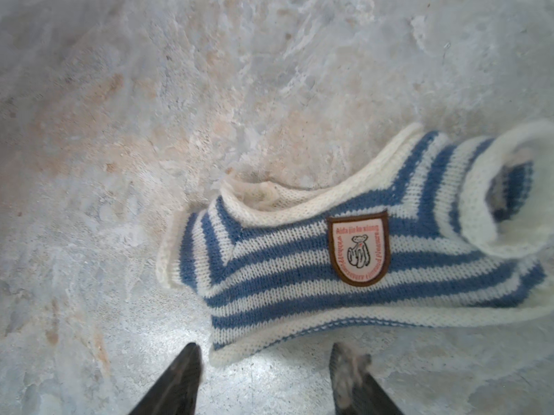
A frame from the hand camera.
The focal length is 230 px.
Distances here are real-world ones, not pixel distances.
Q1. need distance the point at x=246, y=381 to the point at x=477, y=398
A1. About 0.123 meters

Q2. depth of the point at x=378, y=42
A2. About 0.158 meters

Q3. Compute the depth of the point at x=477, y=398 in camera coordinates.
A3. About 0.123 meters

Q4. Would you say the point at x=414, y=324 or the point at x=230, y=48 is farther from the camera?
A4. The point at x=230, y=48

Q5. What's the camera depth reading for the point at x=246, y=381?
A5. About 0.135 meters

Q6. distance camera the point at x=182, y=22
A6. About 0.179 meters

Q7. Can you tell how far the point at x=133, y=286 is from the camera?
A7. About 0.153 meters

